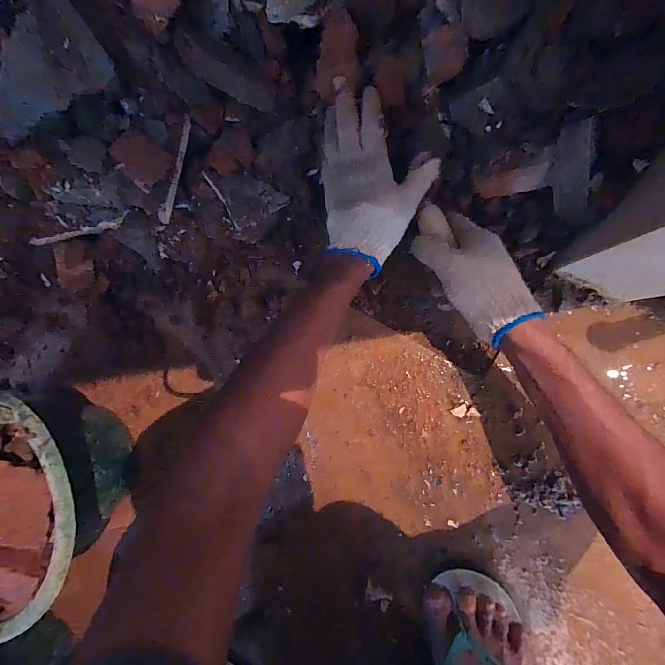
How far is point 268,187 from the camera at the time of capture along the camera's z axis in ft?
1.38

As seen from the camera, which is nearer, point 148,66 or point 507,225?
point 148,66

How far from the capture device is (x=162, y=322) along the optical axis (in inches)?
19.41

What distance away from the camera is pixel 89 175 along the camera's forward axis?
0.34 metres

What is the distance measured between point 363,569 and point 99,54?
26.20 inches

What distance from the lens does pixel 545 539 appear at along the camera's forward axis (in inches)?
16.59

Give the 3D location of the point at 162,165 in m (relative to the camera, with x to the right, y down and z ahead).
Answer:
(-0.182, -0.178, 0.359)

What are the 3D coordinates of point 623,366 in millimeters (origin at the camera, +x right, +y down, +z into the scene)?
(361, 42, 418)

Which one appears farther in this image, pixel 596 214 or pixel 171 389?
pixel 171 389

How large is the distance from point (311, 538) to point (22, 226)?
0.53 m

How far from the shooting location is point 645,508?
274mm

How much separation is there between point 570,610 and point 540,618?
0.04 meters

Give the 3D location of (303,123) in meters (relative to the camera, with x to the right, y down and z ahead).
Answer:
(-0.035, -0.256, 0.411)

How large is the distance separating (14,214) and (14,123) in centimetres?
9.5

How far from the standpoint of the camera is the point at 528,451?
425 millimetres

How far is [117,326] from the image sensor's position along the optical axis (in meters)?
0.51

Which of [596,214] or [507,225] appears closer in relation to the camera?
[596,214]

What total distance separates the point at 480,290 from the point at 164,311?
1.376 ft

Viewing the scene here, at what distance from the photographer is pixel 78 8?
295 mm

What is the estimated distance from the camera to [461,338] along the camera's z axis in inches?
17.68

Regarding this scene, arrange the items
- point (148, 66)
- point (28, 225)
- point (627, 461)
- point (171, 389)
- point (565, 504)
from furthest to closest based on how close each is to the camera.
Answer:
1. point (171, 389)
2. point (565, 504)
3. point (28, 225)
4. point (148, 66)
5. point (627, 461)

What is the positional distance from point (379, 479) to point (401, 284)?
0.27 metres

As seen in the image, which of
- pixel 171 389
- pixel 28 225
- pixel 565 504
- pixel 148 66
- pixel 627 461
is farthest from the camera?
pixel 171 389
